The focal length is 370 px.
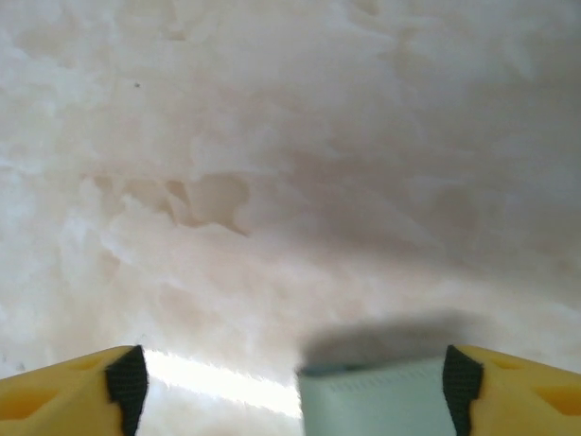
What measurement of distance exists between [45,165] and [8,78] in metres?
0.05

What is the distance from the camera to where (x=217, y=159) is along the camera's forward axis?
0.554 ft

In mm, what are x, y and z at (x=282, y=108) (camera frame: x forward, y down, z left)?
(165, -48, 4)

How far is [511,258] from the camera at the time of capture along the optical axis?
15.3cm

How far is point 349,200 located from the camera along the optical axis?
16.1 centimetres

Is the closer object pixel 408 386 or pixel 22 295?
pixel 408 386

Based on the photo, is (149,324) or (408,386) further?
(149,324)

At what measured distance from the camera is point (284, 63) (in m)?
0.16

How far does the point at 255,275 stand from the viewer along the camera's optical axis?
6.58 inches

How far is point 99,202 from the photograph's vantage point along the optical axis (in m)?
0.18

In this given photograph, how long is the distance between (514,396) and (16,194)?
215 millimetres

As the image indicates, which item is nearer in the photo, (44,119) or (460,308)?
(460,308)

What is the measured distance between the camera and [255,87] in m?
0.17

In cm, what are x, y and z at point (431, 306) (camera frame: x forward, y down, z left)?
(15.7, 3.8, -6.0)

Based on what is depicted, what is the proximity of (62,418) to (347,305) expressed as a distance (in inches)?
4.66

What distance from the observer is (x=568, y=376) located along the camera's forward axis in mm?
70

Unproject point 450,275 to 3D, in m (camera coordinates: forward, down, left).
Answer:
(0.156, 0.024, -0.068)

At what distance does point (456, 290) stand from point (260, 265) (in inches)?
3.34

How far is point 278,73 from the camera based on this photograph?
16.5 centimetres

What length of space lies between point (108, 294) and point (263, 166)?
9.6cm

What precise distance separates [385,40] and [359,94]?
25mm
